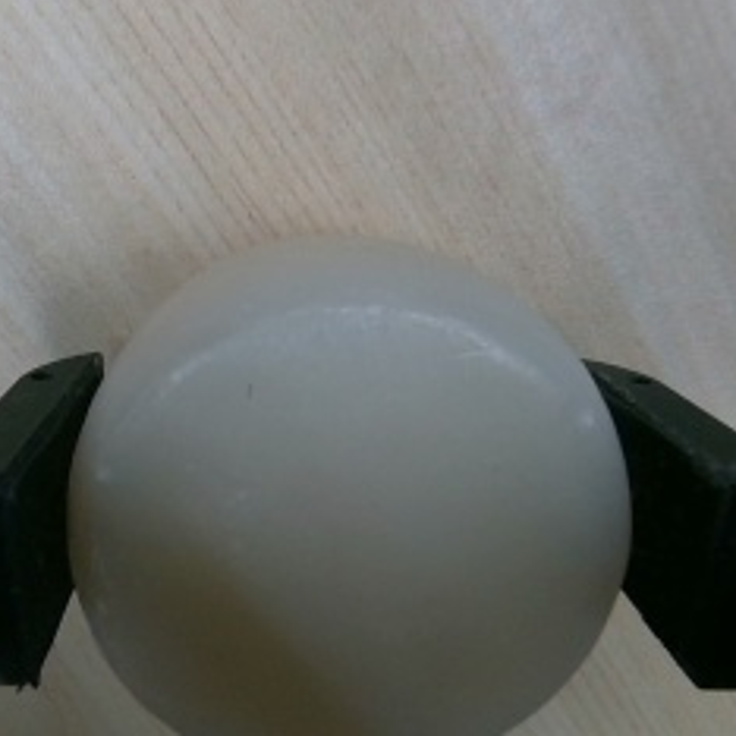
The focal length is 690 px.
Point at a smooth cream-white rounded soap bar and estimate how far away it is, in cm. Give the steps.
Position in the image: (350, 495)
Edges: (73, 487), (624, 487)
Apparent size = 624 - 73 = 551 px
True size ≈ 6.1 cm
Distance = focal length · true size / apparent size = 690 · 6.1 / 551 = 7.6 cm
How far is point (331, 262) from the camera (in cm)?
7.4
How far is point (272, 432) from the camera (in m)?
0.071
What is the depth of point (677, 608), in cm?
7.3
